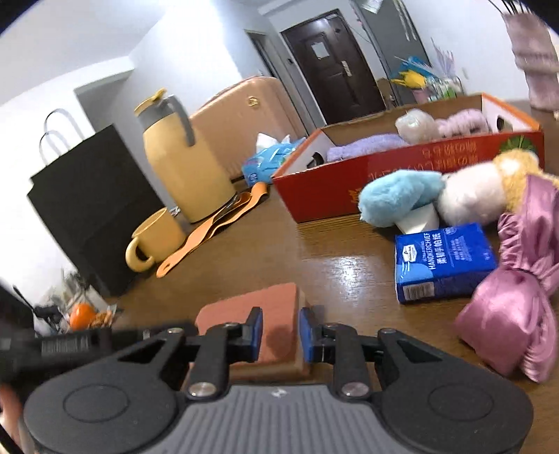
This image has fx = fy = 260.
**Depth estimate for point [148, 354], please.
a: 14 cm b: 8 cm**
b

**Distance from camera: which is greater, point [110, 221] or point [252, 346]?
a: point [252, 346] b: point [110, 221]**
b

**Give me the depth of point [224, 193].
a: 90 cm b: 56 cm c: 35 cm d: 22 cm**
b

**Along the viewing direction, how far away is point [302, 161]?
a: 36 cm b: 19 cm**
a

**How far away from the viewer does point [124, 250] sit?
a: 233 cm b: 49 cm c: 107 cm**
b

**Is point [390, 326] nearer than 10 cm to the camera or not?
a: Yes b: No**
b

